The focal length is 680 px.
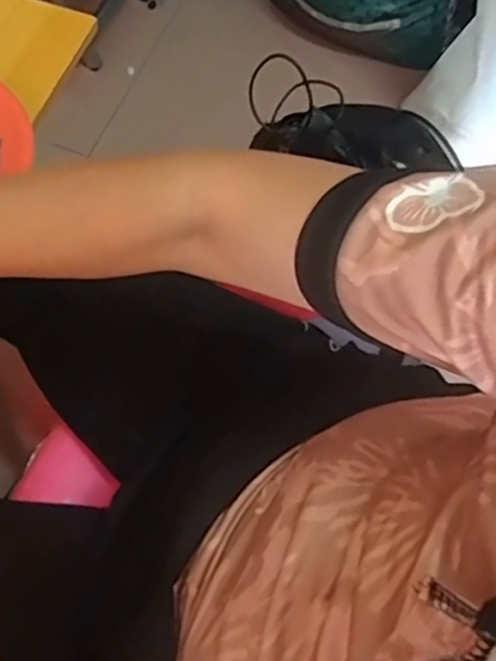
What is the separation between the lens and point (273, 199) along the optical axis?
32.9 cm

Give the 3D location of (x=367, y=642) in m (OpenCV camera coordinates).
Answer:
(0.044, 0.123, 0.306)

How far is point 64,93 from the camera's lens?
110.7cm

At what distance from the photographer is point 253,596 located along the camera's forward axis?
0.364 metres

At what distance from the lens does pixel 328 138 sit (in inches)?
29.47

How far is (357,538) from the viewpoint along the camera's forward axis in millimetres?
356

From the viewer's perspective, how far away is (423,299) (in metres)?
0.280

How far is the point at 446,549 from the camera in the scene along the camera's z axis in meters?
0.304

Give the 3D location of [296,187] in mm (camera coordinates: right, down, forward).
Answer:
(21, -71, 330)

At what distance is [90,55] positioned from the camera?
116.1cm

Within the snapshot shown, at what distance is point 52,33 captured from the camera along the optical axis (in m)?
0.586
